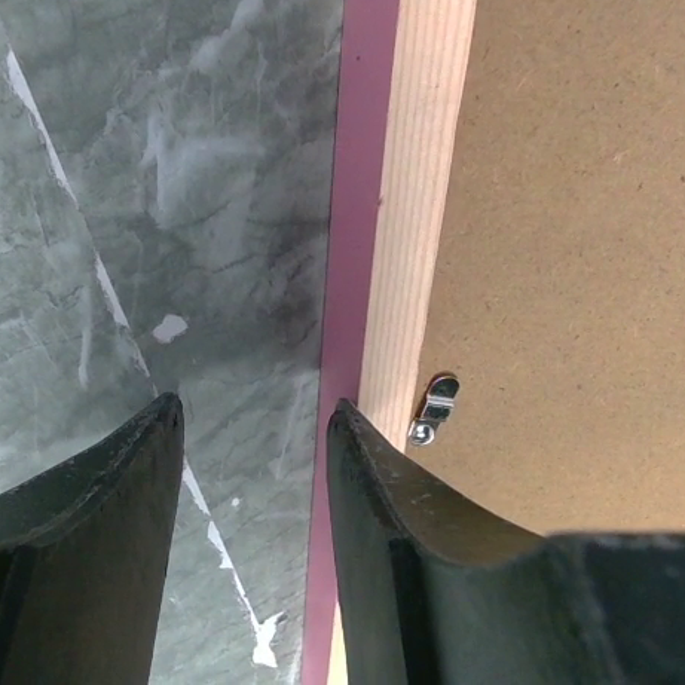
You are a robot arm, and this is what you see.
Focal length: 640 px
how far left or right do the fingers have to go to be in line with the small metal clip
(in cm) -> right 4.7
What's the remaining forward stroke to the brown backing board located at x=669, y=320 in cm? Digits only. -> 3.6
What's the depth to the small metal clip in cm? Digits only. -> 16.5
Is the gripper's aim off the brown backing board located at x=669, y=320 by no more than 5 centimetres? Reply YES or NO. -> NO
